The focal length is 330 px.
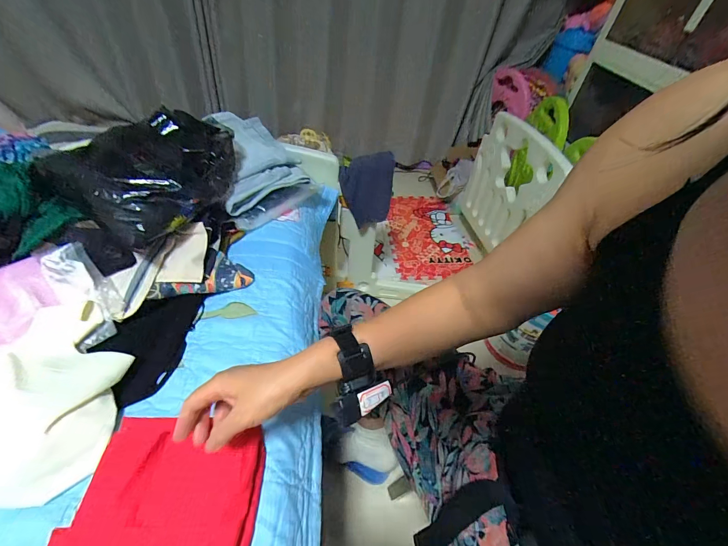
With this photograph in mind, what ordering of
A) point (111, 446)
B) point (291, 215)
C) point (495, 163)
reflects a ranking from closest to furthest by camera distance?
point (111, 446) → point (291, 215) → point (495, 163)

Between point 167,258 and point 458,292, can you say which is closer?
point 458,292

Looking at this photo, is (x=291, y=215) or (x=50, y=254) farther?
(x=291, y=215)

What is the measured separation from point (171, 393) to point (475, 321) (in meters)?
0.417

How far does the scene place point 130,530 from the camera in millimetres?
337

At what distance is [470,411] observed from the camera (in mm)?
427

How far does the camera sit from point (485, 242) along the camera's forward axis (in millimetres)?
1430

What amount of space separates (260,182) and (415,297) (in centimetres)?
46.9

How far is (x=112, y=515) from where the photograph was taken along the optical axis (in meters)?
0.342

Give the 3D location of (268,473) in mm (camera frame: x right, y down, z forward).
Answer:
(-116, 245, 402)

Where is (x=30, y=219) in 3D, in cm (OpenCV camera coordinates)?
(-51.9, -8.3, 51.0)

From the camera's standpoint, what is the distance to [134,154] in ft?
1.750

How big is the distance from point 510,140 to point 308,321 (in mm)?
1126

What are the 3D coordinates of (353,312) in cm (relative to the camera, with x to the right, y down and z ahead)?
(-1.8, 6.9, 57.5)

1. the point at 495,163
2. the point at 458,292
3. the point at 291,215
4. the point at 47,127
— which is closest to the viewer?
the point at 458,292

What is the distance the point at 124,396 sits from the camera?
448mm

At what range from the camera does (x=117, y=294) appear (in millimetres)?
488

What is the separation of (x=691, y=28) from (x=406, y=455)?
142.7 centimetres

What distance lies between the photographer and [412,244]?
5.071ft

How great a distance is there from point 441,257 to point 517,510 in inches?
48.62

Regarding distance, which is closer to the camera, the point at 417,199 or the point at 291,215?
the point at 291,215

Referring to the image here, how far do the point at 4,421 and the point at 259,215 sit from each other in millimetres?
477

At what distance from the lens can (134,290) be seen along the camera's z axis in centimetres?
49.9
